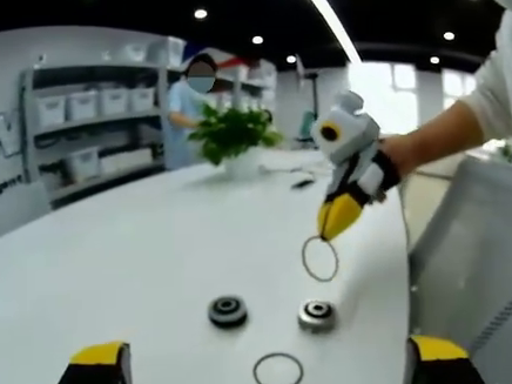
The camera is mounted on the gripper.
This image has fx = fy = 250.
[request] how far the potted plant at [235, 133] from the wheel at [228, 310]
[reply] 75.9 cm.
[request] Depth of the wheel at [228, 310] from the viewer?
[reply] 25.2 cm.
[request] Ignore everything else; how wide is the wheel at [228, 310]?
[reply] 4.2 cm.
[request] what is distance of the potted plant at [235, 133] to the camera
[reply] 86.9 cm.
